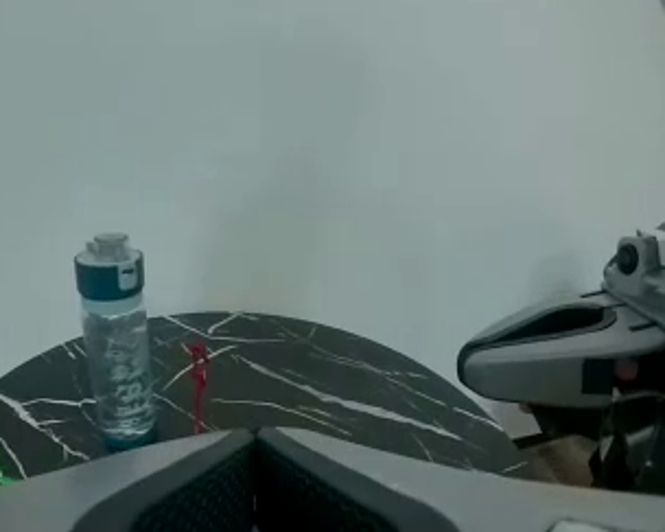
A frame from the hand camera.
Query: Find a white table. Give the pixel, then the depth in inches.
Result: not in frame
